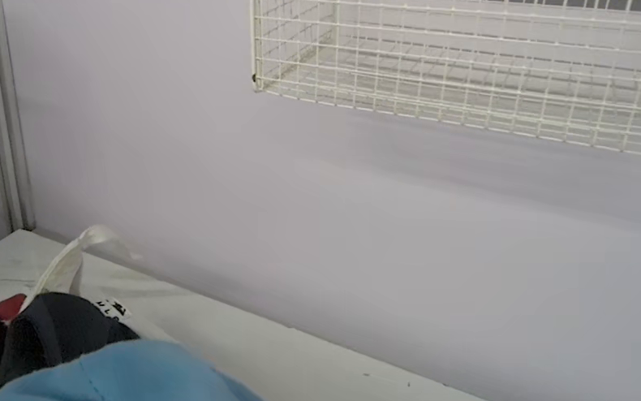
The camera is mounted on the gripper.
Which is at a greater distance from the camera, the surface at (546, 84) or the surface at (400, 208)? The surface at (400, 208)
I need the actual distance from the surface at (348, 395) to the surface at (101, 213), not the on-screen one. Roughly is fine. 406 millimeters
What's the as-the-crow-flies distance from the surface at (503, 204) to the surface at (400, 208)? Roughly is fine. 92 millimeters
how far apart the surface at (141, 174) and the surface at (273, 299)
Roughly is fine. 223 millimeters
